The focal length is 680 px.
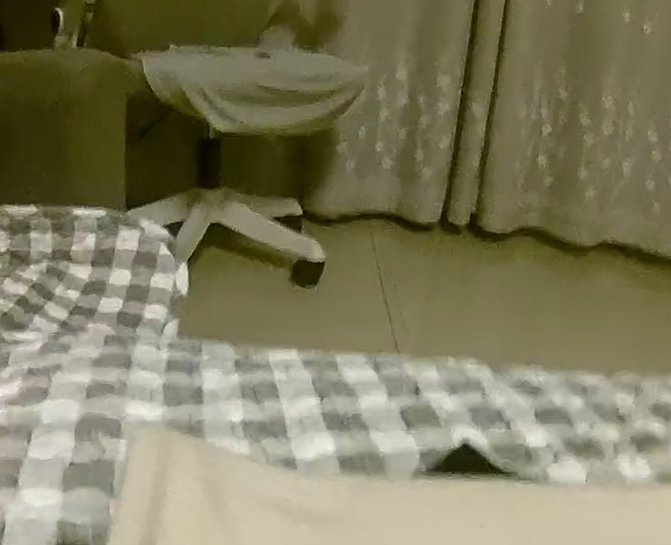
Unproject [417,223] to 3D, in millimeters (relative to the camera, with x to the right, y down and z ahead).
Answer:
(217, -134, 1798)

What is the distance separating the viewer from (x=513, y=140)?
170.1 centimetres

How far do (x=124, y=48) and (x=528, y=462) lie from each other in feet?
4.314

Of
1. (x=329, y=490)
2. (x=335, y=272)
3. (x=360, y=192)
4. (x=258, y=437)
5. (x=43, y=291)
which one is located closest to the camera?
(x=329, y=490)

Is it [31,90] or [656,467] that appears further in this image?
[31,90]

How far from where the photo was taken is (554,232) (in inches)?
71.11

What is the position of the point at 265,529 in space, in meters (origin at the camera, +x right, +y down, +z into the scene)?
(-0.019, 0.069, 0.173)

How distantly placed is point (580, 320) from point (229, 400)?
128.3 centimetres

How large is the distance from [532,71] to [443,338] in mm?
806

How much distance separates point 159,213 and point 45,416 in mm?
1227

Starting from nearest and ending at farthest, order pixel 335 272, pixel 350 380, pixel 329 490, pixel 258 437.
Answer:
pixel 329 490 < pixel 258 437 < pixel 350 380 < pixel 335 272

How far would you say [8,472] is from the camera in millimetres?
207

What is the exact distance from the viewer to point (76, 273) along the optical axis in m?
0.472

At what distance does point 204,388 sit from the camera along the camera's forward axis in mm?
292

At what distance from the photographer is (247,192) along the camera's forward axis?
5.550ft

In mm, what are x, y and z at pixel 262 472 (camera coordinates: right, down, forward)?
(-22, 58, 191)

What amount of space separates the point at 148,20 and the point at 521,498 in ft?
4.498

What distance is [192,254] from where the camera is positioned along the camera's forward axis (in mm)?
1489

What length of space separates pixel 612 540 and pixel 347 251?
4.741ft

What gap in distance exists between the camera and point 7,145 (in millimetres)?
465

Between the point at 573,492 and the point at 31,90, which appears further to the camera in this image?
the point at 31,90

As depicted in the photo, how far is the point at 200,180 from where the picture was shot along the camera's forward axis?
58.50 inches

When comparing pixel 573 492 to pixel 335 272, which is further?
pixel 335 272
